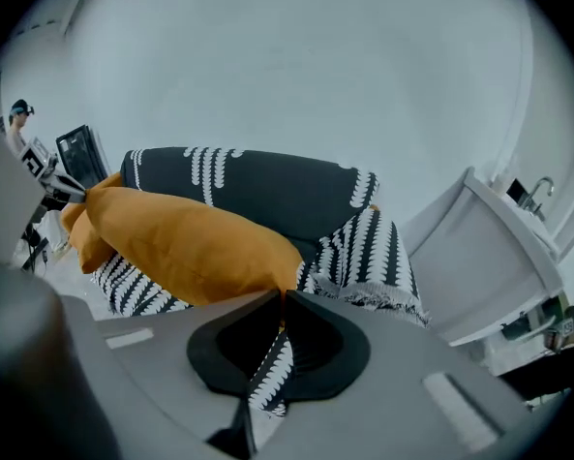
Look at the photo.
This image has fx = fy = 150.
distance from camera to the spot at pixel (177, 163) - 0.563 meters.
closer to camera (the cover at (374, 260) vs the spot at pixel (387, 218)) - The cover at (374, 260).
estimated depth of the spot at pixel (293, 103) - 0.384 meters.
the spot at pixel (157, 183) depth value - 0.655 meters.
